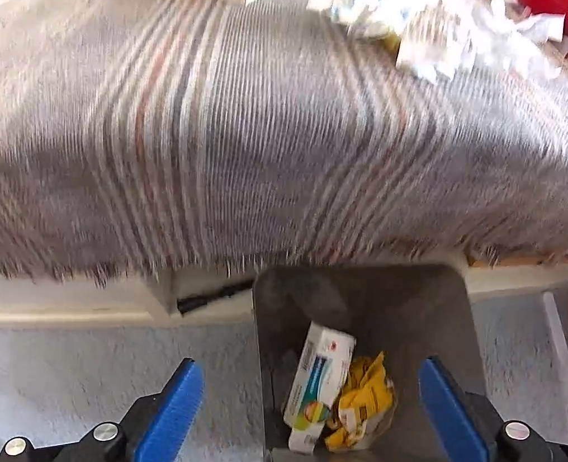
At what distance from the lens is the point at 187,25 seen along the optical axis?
189 mm

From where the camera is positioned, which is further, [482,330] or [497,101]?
[482,330]

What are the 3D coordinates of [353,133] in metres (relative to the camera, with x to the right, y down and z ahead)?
(0.032, -0.046, 0.157)

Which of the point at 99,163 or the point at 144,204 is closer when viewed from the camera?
the point at 99,163

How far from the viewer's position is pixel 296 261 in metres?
0.28

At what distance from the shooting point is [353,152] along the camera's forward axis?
0.546 feet

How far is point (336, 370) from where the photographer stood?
1.232 feet

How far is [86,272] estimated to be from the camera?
0.807 feet

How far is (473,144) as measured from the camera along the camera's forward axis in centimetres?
16.5

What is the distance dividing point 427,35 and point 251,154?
117 mm

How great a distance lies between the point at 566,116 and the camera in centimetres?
19.2

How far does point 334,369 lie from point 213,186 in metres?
0.28

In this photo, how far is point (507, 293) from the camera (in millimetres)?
523

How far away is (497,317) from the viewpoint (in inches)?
20.08

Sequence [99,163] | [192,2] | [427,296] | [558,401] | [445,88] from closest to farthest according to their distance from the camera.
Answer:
[99,163] → [445,88] → [192,2] → [427,296] → [558,401]

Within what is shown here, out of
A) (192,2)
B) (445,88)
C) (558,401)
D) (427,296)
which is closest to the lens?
(445,88)

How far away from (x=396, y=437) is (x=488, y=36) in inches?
17.71

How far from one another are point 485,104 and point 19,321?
64.2 cm

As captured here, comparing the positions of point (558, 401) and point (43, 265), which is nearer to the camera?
point (43, 265)

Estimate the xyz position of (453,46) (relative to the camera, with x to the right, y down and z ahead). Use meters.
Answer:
(0.090, -0.106, 0.155)

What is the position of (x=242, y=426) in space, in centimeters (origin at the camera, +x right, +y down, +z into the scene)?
(-6.1, 26.0, 40.9)

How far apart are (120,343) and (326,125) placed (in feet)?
1.47

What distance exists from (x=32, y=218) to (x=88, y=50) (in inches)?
4.41
